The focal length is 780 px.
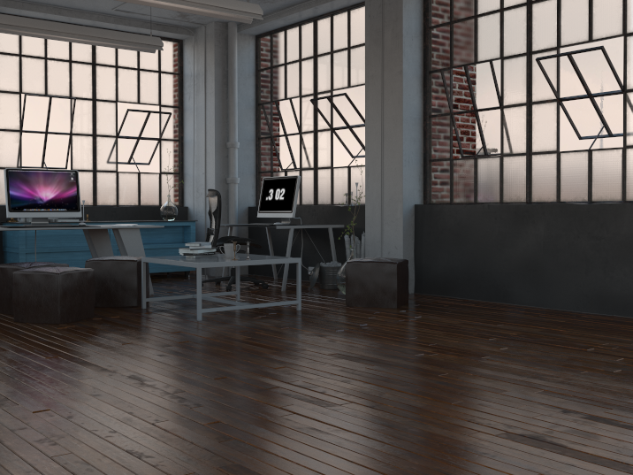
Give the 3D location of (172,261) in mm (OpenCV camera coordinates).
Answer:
(-1158, 192, 6314)

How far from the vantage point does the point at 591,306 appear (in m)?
6.44

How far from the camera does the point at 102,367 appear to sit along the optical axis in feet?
13.9

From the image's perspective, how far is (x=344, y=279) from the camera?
7567 mm

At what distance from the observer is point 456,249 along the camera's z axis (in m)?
7.56

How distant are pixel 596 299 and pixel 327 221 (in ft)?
11.5

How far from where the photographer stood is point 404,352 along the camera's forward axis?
15.3 ft

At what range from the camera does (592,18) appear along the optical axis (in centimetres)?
654

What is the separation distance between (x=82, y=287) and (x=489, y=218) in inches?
144

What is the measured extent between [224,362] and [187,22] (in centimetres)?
665

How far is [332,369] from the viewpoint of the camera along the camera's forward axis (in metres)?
4.20

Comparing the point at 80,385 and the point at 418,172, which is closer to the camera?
the point at 80,385

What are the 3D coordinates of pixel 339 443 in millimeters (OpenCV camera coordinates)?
(82, 748, 2862)

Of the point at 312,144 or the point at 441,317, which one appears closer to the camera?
the point at 441,317

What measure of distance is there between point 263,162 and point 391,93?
2.81 metres

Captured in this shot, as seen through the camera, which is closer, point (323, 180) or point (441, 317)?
point (441, 317)

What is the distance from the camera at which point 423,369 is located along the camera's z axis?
4.19 m

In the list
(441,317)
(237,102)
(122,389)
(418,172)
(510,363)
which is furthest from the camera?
(237,102)

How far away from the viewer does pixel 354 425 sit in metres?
3.10

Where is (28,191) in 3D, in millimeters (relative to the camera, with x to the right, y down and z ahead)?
(-2761, -441, 7487)

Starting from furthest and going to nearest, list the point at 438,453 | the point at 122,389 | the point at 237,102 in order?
the point at 237,102 → the point at 122,389 → the point at 438,453

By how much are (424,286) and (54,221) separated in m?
4.28

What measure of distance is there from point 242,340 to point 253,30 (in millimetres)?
5987
